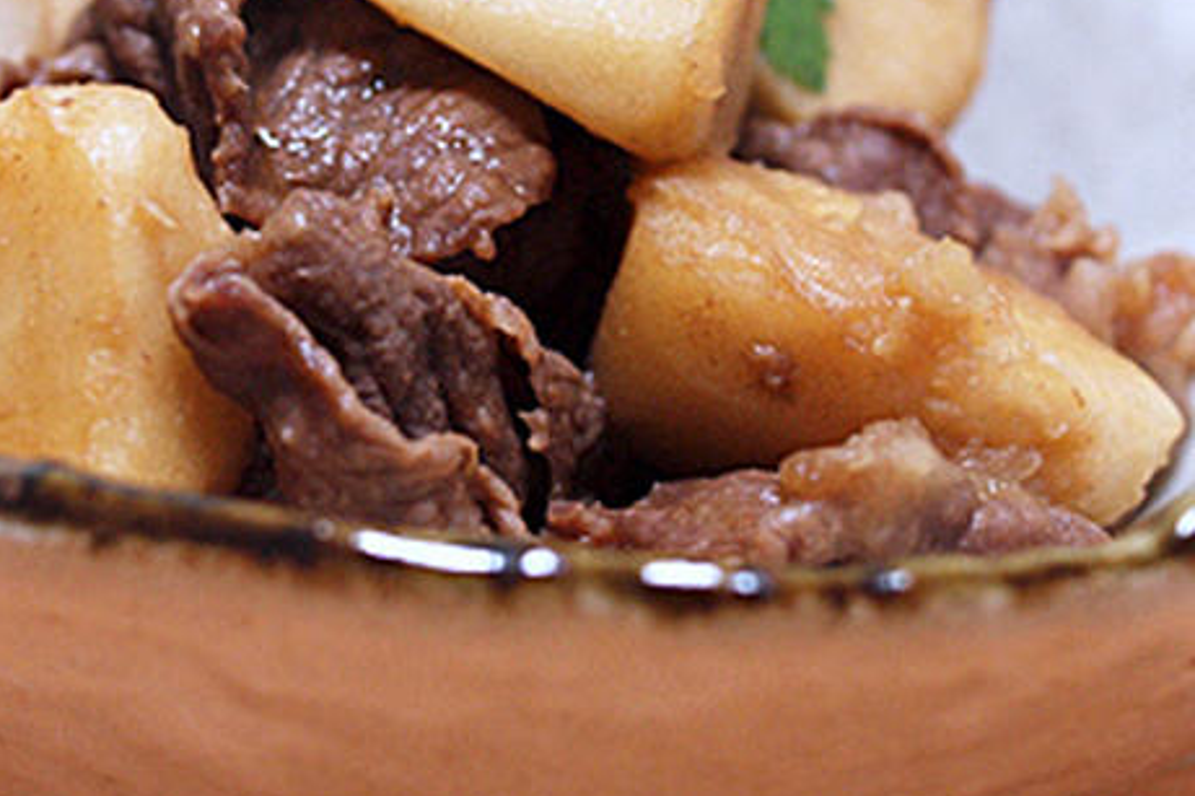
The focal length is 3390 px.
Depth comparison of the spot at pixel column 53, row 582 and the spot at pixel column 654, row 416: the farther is the spot at pixel column 654, row 416.
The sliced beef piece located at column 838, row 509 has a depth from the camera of 24.6 centimetres.
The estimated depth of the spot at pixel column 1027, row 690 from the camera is 23.0 centimetres.
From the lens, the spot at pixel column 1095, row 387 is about 27.4 centimetres away.
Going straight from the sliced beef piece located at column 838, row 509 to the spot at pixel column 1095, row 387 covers 3.8 centimetres.
